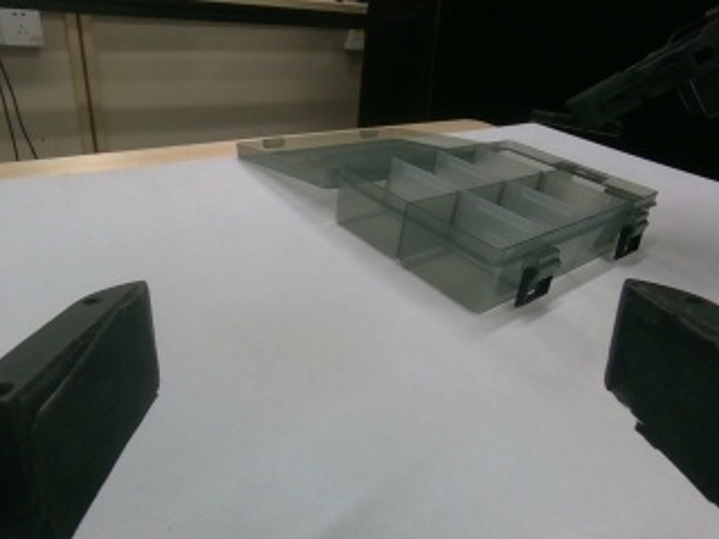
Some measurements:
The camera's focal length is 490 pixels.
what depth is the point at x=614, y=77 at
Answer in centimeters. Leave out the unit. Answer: 32.7
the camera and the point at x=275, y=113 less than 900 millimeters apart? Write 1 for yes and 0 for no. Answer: 0
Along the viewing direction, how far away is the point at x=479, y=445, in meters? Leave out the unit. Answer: 0.190
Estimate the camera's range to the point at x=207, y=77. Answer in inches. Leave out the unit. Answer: 59.0
